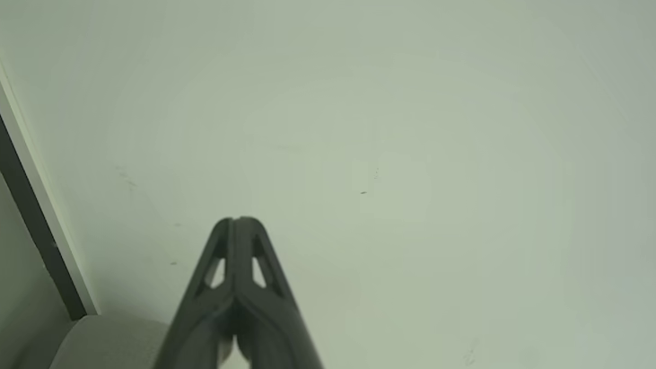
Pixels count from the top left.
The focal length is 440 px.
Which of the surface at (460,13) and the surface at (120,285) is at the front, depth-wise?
the surface at (460,13)
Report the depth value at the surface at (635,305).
0.894 metres
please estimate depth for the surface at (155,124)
0.618 metres
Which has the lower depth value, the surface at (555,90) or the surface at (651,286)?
the surface at (555,90)
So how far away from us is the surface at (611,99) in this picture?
0.688 metres
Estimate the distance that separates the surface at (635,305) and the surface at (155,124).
0.917 metres
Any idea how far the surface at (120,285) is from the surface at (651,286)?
0.970 metres
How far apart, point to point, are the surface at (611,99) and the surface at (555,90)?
0.080 metres
